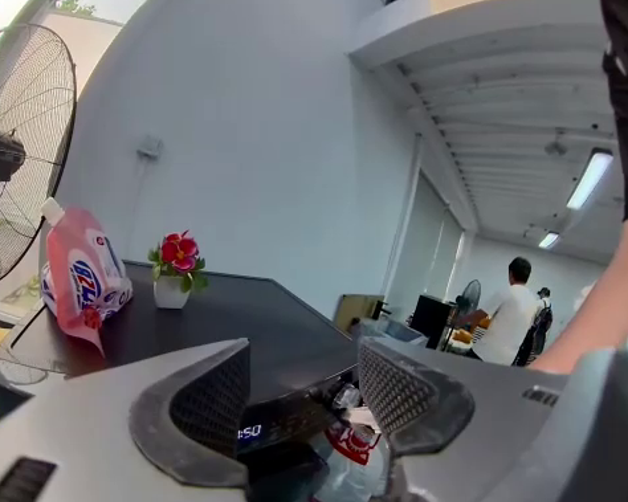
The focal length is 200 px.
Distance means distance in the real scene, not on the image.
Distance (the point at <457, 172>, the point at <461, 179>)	0.26 metres
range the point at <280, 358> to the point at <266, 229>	0.79 metres
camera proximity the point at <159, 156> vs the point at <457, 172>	the point at <159, 156>
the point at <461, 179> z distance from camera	2.60 metres
